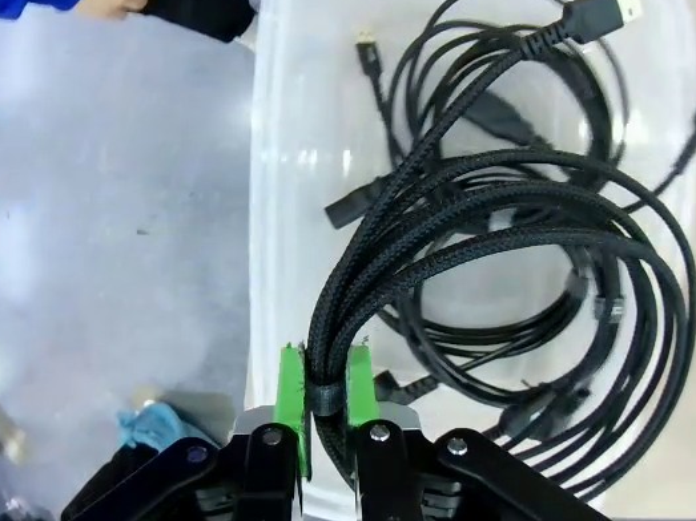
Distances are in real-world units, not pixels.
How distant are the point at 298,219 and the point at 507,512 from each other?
20.9 centimetres

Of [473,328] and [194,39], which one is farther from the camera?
[194,39]

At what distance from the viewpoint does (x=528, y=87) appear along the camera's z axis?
286 mm

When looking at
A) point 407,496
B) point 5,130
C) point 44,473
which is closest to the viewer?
point 407,496

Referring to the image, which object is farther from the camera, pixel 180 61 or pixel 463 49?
pixel 180 61

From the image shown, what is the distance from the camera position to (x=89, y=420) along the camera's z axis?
64.09 inches

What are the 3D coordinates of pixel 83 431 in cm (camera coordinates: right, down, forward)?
(-105.3, 69.2, 165.1)

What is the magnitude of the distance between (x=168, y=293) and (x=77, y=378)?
1.983ft

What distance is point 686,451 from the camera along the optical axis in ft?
1.110

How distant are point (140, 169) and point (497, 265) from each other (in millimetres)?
1256

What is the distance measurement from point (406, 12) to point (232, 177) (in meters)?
1.063

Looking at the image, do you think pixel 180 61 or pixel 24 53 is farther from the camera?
pixel 24 53

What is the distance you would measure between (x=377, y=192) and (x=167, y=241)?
1.199 metres

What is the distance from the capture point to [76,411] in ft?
5.342

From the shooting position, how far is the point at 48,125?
1339mm

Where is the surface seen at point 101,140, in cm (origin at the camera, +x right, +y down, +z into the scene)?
(-75.1, -36.9, 131.5)

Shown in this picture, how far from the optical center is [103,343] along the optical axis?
1513 mm

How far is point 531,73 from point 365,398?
0.253 metres

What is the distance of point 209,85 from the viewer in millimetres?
1208

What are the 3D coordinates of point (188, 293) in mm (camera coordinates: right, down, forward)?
(-477, 99, 1391)

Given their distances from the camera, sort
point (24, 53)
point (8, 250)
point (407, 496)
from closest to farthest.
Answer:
1. point (407, 496)
2. point (24, 53)
3. point (8, 250)

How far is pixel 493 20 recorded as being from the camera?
0.268 metres

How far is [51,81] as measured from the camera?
1.297 m
